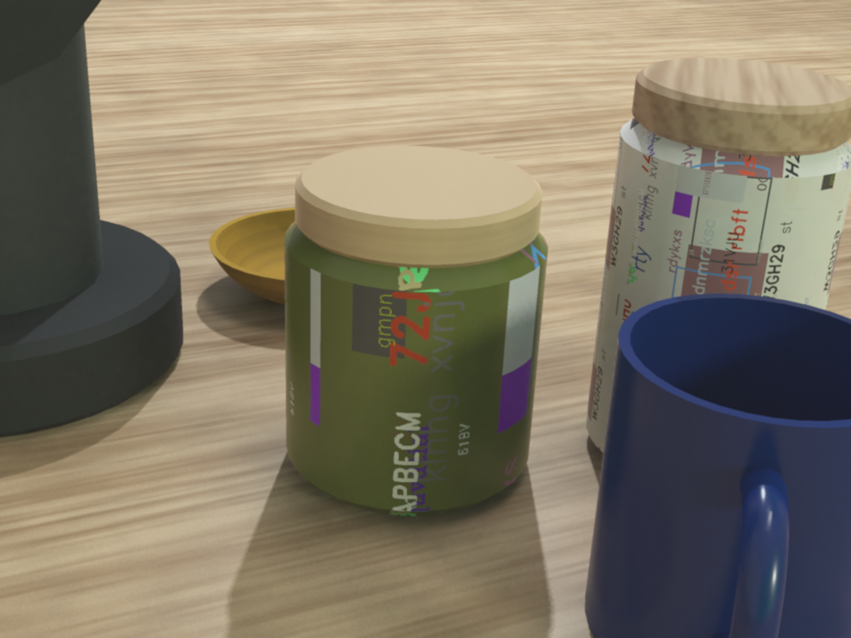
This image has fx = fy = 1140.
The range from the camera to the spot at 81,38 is 41.0 cm.
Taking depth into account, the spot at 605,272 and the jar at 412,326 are 8.5 cm apart.
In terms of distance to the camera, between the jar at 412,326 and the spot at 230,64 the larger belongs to the spot at 230,64.
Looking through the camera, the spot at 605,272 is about 38.3 cm away.
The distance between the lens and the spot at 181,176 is 66.8 cm.
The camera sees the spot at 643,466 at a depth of 28.2 cm.
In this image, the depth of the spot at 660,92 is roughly 34.2 cm.
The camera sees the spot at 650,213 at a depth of 35.1 cm.
